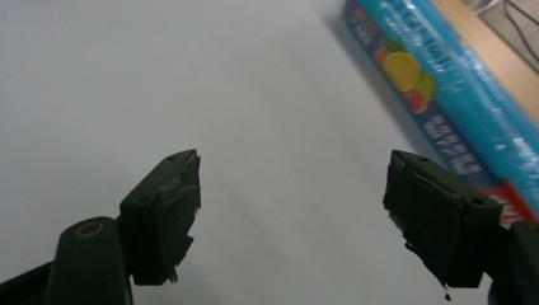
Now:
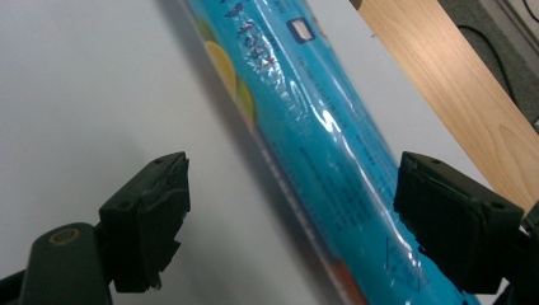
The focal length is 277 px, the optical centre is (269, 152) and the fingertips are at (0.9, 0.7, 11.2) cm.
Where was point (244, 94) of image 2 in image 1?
[425, 86]
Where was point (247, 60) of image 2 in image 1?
[431, 59]
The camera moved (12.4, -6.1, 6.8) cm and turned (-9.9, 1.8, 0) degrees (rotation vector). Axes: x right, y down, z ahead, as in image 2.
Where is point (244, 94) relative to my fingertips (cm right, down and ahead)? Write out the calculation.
In image 1: (425, 86)
Lens distortion: small
Corrected for the turn = (425, 86) rotated by (9.9, -1.8, 0) degrees = (422, 34)
Disparity in x = 422 - 244 = 178 px
Pixels from centre = 422 - 269 = 153 px
Depth = (focal length * move right - pixels from centre * move ahead) / disparity = (277 * 12.4 - 153 * 6.8) / 178 = (3434.8 - 1040.4) / 178 = 2394.4 / 178 = 13.5 cm
Right of the camera = (x - centre x) * depth / focal length = (244 - 269) * 13.5 / 277 = -1.2 cm
Down from the camera = (y - centre y) * depth / focal length = (94 - 152) * 13.5 / 277 = -2.8 cm
Offset = (right, down, depth) - fingertips = (-1.2, -2.8, 13.5) - (0.9, 0.7, 11.2) = (-2.1, -3.5, 2.3) cm
Between the fingers? no
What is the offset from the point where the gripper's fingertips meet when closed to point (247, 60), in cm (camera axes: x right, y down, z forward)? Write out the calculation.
In image 1: (431, 59)
Lens distortion: small
Corrected for the turn = (431, 59) rotated by (9.9, -1.8, 0) degrees = (431, 4)
Disparity in x = 431 - 247 = 184 px
Pixels from centre = 431 - 269 = 162 px
Depth = (focal length * move right - pixels from centre * move ahead) / disparity = (277 * 12.4 - 162 * 6.8) / 184 = (3434.8 - 1101.6) / 184 = 2333.2 / 184 = 12.7 cm
Right of the camera = (x - centre x) * depth / focal length = (247 - 269) * 12.7 / 277 = -1.0 cm
Down from the camera = (y - centre y) * depth / focal length = (60 - 152) * 12.7 / 277 = -4.2 cm
Offset = (right, down, depth) - fingertips = (-1.0, -4.2, 12.7) - (0.9, 0.7, 11.2) = (-1.9, -4.9, 1.5) cm
Between the fingers? no
